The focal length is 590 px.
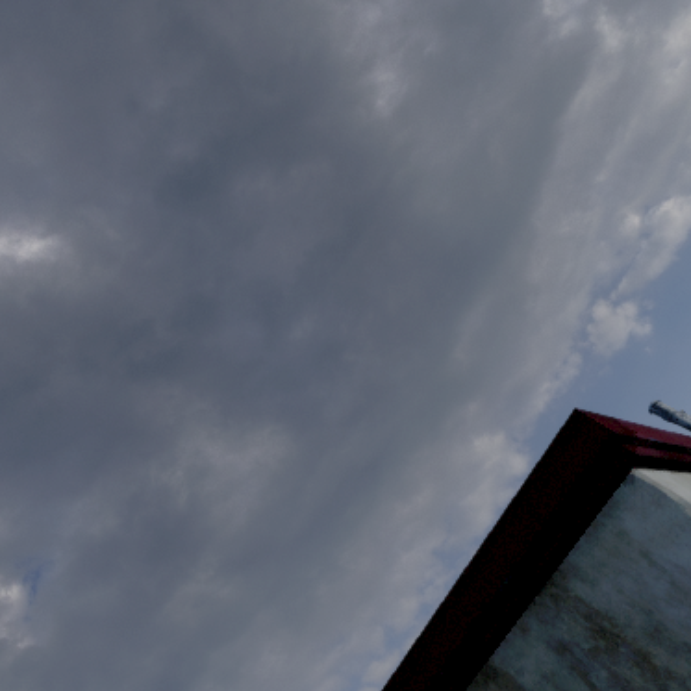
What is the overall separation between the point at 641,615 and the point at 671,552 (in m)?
0.25

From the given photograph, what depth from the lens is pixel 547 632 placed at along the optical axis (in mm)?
2281

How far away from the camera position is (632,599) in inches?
83.7

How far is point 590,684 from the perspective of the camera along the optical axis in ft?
7.04

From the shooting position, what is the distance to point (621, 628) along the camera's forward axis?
2.13m

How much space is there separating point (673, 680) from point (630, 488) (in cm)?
65

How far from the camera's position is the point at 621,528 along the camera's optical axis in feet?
7.22

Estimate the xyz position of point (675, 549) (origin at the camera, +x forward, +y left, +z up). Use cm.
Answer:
(208, -111, -72)

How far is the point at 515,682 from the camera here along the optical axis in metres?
2.31

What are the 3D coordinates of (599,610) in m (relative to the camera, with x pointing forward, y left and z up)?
(2.19, -0.92, -1.00)

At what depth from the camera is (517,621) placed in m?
2.36

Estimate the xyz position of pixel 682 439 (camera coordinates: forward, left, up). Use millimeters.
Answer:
(3078, -1636, -505)

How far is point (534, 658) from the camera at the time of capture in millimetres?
2290

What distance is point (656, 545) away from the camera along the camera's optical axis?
2.12 meters
